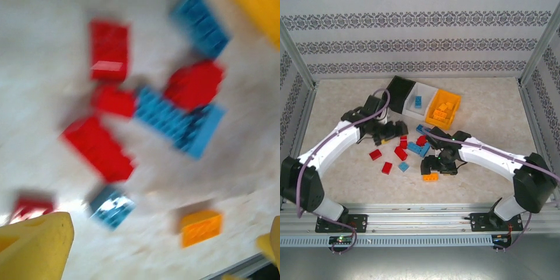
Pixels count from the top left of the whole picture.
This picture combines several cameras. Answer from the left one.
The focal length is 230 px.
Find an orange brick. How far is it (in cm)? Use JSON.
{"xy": [201, 227], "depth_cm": 29.2}
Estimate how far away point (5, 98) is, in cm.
17.6
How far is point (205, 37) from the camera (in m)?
0.23
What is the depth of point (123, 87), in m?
0.22
